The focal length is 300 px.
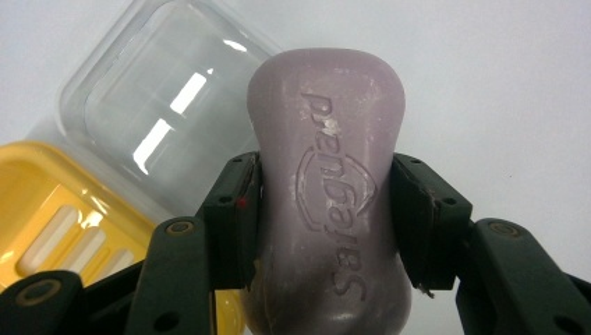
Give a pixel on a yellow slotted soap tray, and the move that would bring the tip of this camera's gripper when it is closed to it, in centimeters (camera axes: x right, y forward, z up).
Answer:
(56, 224), offset (-12.7, 3.4, -2.0)

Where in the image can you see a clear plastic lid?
[160, 112]

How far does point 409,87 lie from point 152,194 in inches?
5.79

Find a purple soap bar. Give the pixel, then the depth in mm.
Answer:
(328, 196), 72 mm

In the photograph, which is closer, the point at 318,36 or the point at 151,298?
the point at 151,298

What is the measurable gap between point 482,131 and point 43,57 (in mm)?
233

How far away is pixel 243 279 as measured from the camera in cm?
7.3

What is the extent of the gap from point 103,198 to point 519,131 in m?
0.208

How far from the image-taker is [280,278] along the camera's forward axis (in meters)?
0.072

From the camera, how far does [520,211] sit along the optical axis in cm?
16.6

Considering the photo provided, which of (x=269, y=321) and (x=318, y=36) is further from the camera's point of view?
(x=318, y=36)

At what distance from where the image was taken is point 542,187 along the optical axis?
0.166m

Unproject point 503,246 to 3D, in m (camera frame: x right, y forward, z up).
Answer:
(0.043, 0.062, -0.016)

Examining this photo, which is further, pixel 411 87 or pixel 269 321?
pixel 411 87

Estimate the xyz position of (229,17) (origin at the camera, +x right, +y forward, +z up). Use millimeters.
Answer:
(-35, 157, 78)

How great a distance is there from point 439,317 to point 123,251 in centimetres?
17.1

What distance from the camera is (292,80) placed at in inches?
2.81

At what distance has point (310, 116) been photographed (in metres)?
0.071

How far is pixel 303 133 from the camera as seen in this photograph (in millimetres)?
70

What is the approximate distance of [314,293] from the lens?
0.070 meters
